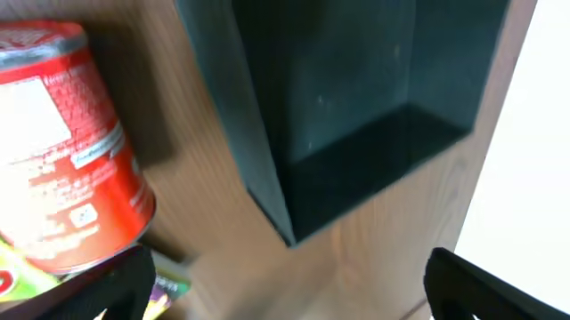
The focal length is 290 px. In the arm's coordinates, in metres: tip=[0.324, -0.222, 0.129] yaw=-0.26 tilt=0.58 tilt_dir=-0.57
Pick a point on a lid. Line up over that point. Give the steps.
Lid: pixel (36, 41)
Where the gripper would land: (175, 106)
Offset right in the image: about -0.049 m
Offset up in the image: about 0.056 m
Image right, in the arm's axes = (cos(yaw), sin(yaw)) = (cos(-0.26), sin(-0.26)) = (0.966, -0.257)
Image up, in the arm's axes = (-sin(yaw), cos(yaw)) = (0.257, 0.966)
Move = offset right * image right + offset up * image up = -0.049 * (0.966, -0.257) + 0.056 * (0.257, 0.966) = (-0.033, 0.067) m
New position = tip + move = (0.324, -0.222) + (-0.033, 0.067) = (0.291, -0.155) m
Distance to move = sqrt((-0.033)^2 + 0.067^2) = 0.075 m
Already lined up (within 0.02 m)? 0.075 >= 0.02, so no
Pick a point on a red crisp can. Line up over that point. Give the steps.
Red crisp can: pixel (77, 204)
Where the gripper would land: (175, 106)
Offset right in the image: about -0.060 m
Offset up in the image: about -0.009 m
Image right, in the arm's axes = (cos(yaw), sin(yaw)) = (cos(-0.26), sin(-0.26)) = (0.966, -0.257)
Image up, in the arm's axes = (-sin(yaw), cos(yaw)) = (0.257, 0.966)
Move = offset right * image right + offset up * image up = -0.060 * (0.966, -0.257) + (-0.009) * (0.257, 0.966) = (-0.060, 0.007) m
New position = tip + move = (0.324, -0.222) + (-0.060, 0.007) = (0.264, -0.215) m
Distance to move = sqrt((-0.060)^2 + 0.007^2) = 0.060 m
Already lined up (within 0.02 m)? 0.060 >= 0.02, so no
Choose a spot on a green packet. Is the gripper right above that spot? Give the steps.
Green packet: pixel (24, 281)
Where the gripper would land: (175, 106)
Offset right in the image: about -0.119 m
Offset up in the image: about -0.094 m
Image right, in the arm's axes = (cos(yaw), sin(yaw)) = (cos(-0.26), sin(-0.26)) = (0.966, -0.257)
Image up, in the arm's axes = (-sin(yaw), cos(yaw)) = (0.257, 0.966)
Move = offset right * image right + offset up * image up = -0.119 * (0.966, -0.257) + (-0.094) * (0.257, 0.966) = (-0.139, -0.060) m
New position = tip + move = (0.324, -0.222) + (-0.139, -0.060) = (0.185, -0.282) m
Distance to move = sqrt((-0.139)^2 + (-0.060)^2) = 0.151 m
Lined up (within 0.02 m)? 0.151 >= 0.02, so no
